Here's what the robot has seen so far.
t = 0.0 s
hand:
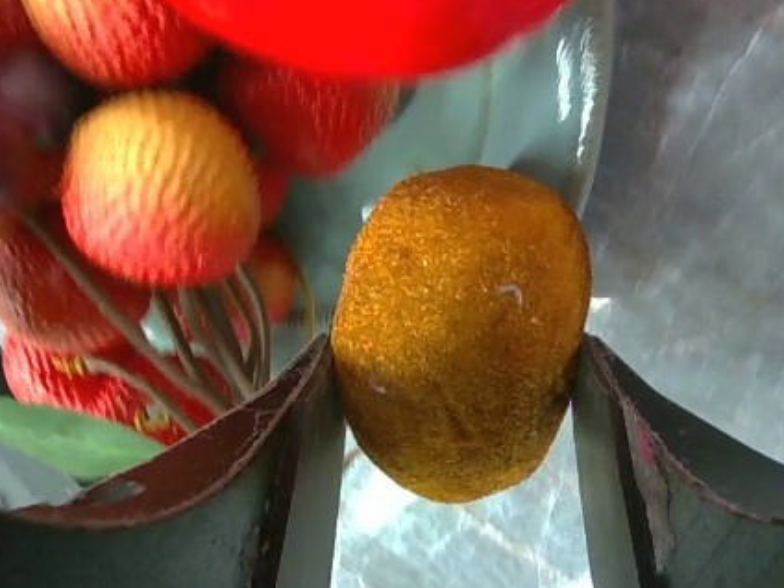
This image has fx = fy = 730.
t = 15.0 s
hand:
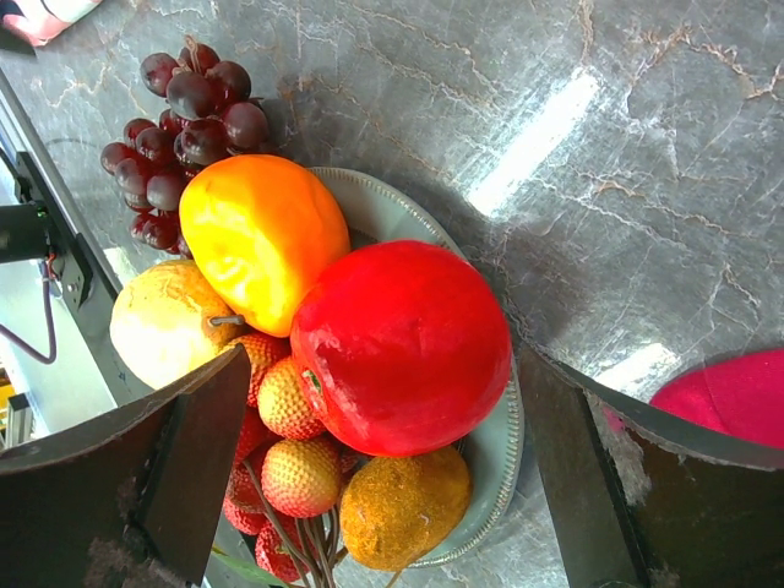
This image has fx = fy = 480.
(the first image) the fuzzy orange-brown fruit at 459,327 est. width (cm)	4.5
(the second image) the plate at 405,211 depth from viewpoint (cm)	20.7
